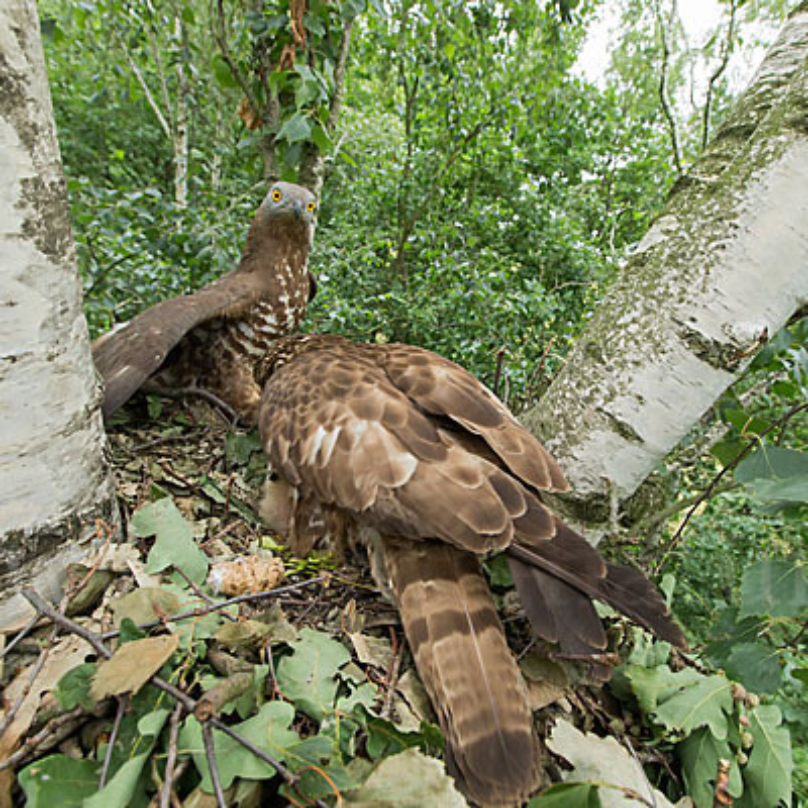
How far is the bird of prey seen at column 221, row 316 from where the picture was taken?
It's roughly 61.0 centimeters from the lens.
